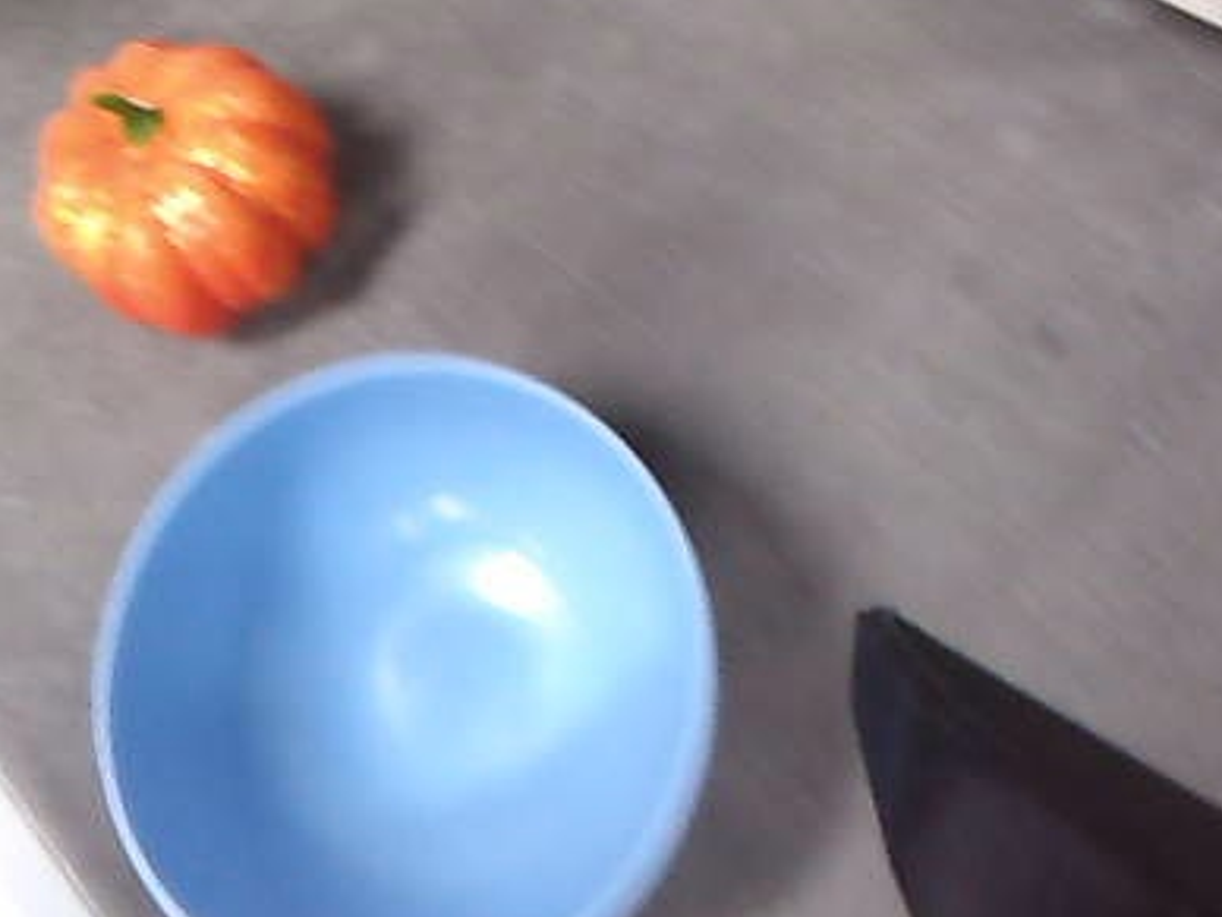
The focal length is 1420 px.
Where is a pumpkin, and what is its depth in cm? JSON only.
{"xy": [184, 190], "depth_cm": 37.7}
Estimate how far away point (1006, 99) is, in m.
0.375
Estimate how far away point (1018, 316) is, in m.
0.348
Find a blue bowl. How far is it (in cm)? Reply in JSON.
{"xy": [407, 663], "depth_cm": 35.2}
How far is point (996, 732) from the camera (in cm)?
9.7
